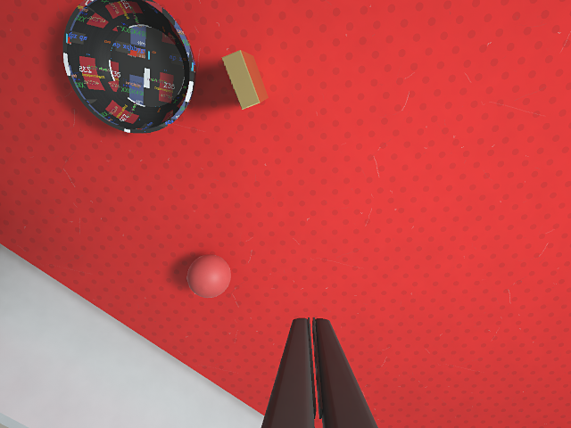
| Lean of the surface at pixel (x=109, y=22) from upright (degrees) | 34 |
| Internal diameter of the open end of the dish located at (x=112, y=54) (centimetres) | 12.2 |
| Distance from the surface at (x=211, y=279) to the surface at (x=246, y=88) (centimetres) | 23.3 |
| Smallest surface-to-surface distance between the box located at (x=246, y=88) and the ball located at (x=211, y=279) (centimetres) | 19.7 |
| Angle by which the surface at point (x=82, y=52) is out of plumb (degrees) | 21 |
